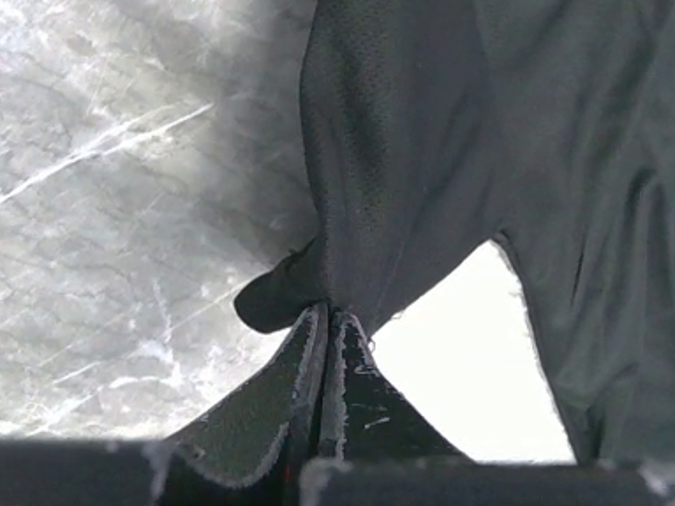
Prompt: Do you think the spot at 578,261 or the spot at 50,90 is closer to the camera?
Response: The spot at 50,90 is closer.

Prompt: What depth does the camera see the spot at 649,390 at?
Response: Maybe 0.373 m.

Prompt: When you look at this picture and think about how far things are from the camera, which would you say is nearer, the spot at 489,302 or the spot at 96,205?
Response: the spot at 96,205

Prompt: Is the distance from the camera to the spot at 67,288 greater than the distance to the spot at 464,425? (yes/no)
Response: No.

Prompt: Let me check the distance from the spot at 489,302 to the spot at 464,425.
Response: About 0.069 m.

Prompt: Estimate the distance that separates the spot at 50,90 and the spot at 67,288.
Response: It's about 0.064 m.

